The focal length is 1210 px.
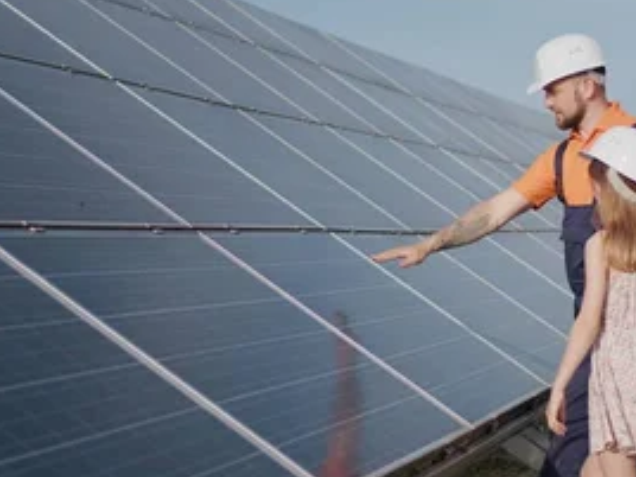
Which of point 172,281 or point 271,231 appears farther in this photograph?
point 271,231

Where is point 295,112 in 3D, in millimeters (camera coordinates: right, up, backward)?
(-192, 1063, -10240)

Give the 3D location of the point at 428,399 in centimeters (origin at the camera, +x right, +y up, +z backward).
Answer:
(53, -77, -576)

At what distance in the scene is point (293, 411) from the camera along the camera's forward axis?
469 cm

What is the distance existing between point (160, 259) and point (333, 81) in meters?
8.10

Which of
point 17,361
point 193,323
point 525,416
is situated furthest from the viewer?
point 525,416

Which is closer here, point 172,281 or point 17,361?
point 17,361

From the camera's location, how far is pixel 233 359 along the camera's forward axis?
486 cm

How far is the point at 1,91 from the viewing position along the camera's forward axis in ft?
20.2

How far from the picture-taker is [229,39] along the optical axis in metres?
11.8

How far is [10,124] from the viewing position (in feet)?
19.1

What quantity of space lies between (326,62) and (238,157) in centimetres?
684

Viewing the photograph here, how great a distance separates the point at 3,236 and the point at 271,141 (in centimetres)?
414

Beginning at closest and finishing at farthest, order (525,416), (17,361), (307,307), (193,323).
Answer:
(17,361) < (193,323) < (307,307) < (525,416)

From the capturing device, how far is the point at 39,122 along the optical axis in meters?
6.06

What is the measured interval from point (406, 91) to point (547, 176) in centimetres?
996

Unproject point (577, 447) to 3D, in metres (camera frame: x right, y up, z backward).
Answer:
(1.43, -1.15, -6.66)

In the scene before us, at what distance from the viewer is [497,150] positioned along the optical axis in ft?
53.2

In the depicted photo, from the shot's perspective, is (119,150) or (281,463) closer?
(281,463)

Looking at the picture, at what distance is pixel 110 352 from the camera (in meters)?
4.28

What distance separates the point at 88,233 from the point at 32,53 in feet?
7.26

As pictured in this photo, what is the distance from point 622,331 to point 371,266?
6.08ft

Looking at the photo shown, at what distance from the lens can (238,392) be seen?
4599 mm
